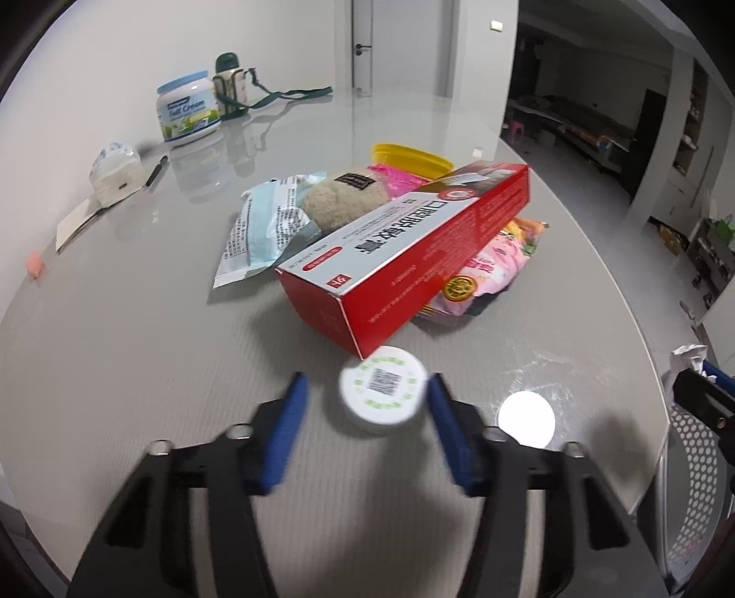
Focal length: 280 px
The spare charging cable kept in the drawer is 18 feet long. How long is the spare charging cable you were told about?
18 feet
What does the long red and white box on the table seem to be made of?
Thin printed cardboard
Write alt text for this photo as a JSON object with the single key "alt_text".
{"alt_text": "A robot gripper reaching toward a small round white object on a shiny table, with a carton, packets and a tub beyond it"}
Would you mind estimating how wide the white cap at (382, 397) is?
38 millimeters
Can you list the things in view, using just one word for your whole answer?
Clutter
